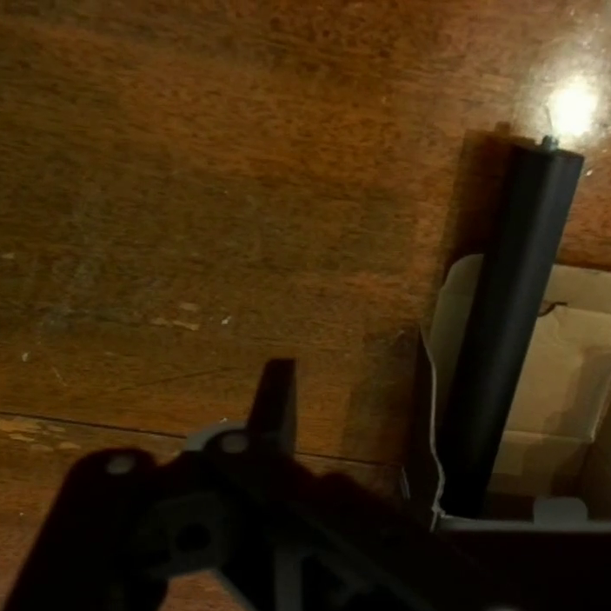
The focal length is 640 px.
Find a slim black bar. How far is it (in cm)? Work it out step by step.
Location: (509, 304)
Edge pixels: (468, 315), (532, 334)
Size in the image = √((532 - 468)² + (334 - 315)²) = 67 px
Physical size ≈ 2.4 cm
Distance = focal length · physical size / size in the image = 640 · 2.4 / 67 = 22.9 cm
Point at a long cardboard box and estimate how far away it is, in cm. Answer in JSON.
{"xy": [570, 374], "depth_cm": 28.3}
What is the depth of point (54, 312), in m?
0.264
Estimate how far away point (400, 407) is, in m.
0.290
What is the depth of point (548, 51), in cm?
23.2
